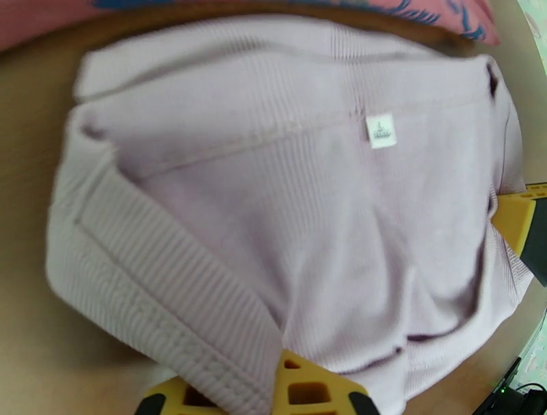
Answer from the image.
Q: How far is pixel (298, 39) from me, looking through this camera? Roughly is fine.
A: 9 cm
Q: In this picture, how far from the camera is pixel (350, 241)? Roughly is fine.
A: 10 cm
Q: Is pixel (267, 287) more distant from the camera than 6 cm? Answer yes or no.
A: yes
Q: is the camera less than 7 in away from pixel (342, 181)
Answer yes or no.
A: yes
